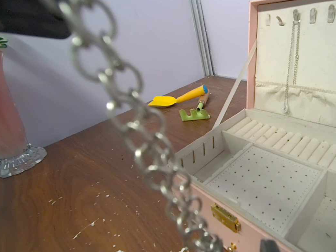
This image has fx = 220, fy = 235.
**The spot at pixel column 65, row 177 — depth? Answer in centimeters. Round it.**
Around 53 centimeters.

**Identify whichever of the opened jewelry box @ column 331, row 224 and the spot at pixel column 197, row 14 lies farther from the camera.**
I'd go with the spot at pixel column 197, row 14.

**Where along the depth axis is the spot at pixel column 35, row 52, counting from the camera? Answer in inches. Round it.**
25 inches from the camera.

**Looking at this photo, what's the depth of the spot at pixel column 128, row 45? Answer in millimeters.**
It's 743 millimeters away.

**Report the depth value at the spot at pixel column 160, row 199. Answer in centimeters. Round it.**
Close to 38 centimeters.

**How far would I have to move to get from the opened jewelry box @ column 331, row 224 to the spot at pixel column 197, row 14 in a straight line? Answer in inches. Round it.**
~31 inches

